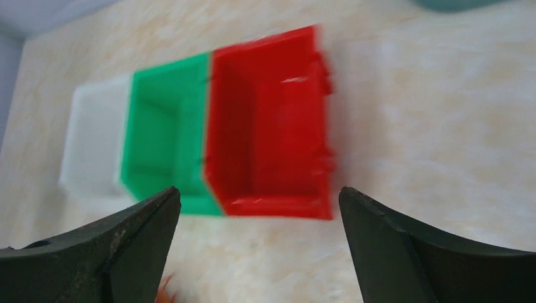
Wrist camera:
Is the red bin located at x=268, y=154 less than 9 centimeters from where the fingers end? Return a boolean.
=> False
